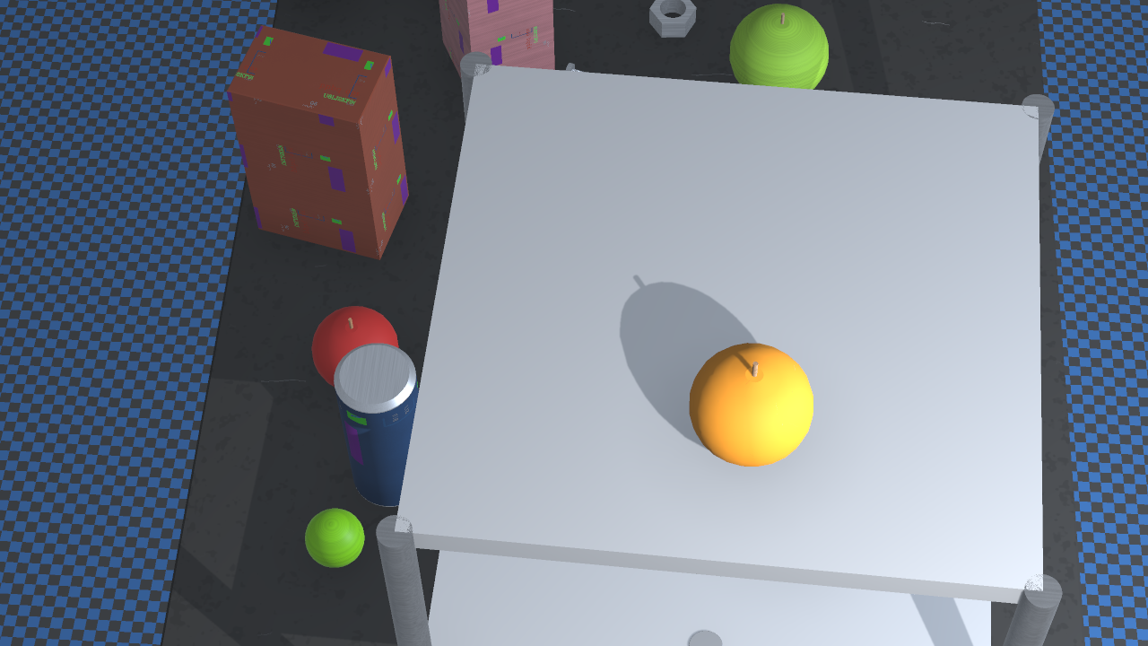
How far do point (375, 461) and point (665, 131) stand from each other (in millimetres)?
350

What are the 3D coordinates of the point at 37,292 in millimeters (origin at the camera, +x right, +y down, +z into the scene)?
(-589, -33, 2359)

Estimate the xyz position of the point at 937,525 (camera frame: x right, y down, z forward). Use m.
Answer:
(0.180, 0.100, 1.063)

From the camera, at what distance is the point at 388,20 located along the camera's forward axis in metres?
1.723

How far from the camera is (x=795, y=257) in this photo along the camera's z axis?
115.3 cm

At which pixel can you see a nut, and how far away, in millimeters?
(669,23), 1695 millimeters

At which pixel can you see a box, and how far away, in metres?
(320,141), 1.489 metres

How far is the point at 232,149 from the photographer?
8.084 ft

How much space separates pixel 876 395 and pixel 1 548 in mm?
1324

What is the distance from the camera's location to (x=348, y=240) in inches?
62.36

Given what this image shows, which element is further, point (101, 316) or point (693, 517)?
point (101, 316)

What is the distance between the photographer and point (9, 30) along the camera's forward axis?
256.7cm

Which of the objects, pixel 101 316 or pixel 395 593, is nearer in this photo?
pixel 395 593

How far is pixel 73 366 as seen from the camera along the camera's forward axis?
2.306 metres

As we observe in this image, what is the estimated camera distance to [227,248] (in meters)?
2.388

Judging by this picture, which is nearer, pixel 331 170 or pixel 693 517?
pixel 693 517

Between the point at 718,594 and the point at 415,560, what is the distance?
0.732 ft

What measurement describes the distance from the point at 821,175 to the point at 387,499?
1.434 ft

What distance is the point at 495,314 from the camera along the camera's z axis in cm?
113.5
